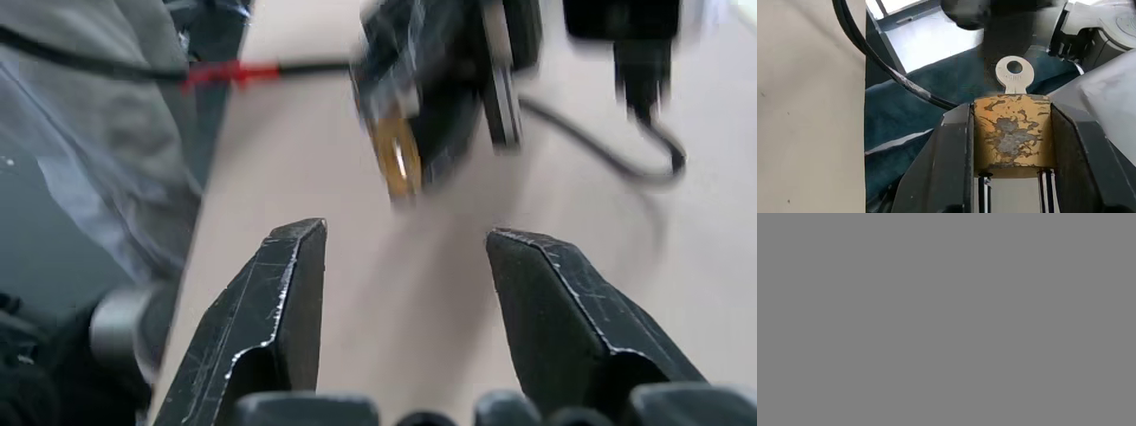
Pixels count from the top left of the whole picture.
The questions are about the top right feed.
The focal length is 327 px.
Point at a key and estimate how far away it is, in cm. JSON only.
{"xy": [1012, 76], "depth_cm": 11.2}
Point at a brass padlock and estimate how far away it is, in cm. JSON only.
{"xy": [1010, 132], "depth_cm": 9.2}
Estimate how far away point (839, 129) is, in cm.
22.0
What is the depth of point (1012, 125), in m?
0.092
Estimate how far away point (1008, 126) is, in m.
0.092
